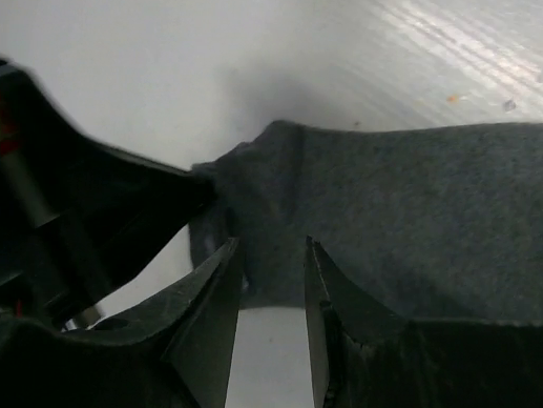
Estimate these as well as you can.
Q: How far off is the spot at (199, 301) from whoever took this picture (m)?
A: 0.090 metres
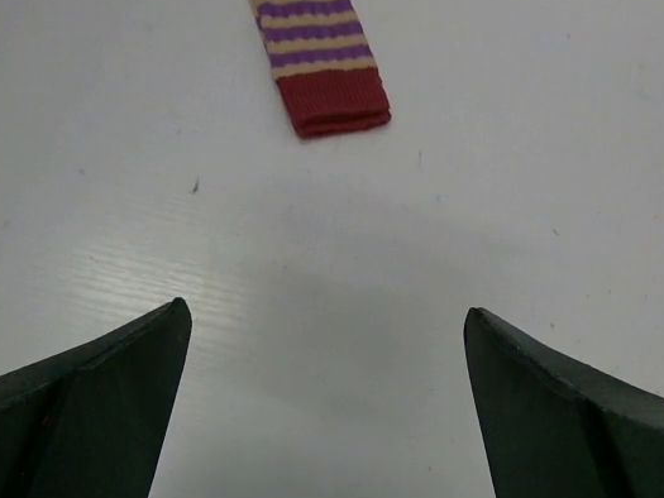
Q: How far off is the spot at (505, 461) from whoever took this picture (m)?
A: 0.109 metres
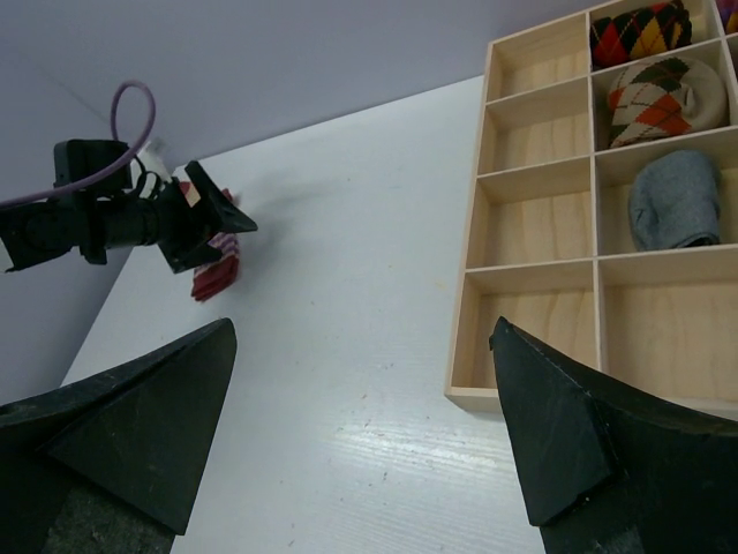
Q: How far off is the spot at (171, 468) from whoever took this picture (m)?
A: 0.105 metres
